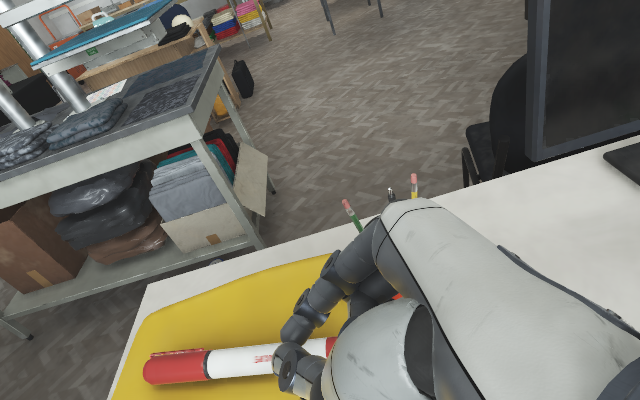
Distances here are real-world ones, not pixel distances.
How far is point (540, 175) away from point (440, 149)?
1441 millimetres

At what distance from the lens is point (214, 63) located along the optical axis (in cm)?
155.1

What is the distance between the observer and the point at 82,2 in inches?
265.88

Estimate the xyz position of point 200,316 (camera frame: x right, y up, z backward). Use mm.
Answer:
(-92, -90, -287)

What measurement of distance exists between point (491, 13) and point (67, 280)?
3.683 meters

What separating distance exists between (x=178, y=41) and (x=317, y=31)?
2.258 meters

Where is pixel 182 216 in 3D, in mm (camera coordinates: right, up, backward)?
(-578, -69, -1565)

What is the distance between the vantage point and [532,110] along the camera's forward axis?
1.401ft

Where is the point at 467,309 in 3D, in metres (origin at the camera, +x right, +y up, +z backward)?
(0.033, -0.024, -0.082)

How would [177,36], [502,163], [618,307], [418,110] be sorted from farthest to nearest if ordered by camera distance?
[177,36], [418,110], [502,163], [618,307]

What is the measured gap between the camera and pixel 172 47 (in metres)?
2.899

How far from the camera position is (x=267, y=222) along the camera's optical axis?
2004 mm

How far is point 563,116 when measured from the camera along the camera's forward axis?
0.428 metres

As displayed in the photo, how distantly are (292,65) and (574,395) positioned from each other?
4.116 metres

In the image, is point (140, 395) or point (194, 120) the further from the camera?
point (194, 120)

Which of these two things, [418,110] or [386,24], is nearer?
[418,110]

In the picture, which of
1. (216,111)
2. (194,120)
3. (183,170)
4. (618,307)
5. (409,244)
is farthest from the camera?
(216,111)

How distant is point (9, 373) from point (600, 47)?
2429 millimetres

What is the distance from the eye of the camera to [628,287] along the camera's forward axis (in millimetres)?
437

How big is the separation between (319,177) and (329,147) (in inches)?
12.20

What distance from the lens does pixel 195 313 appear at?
292 mm

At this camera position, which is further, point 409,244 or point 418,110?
point 418,110

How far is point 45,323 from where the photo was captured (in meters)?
1.952
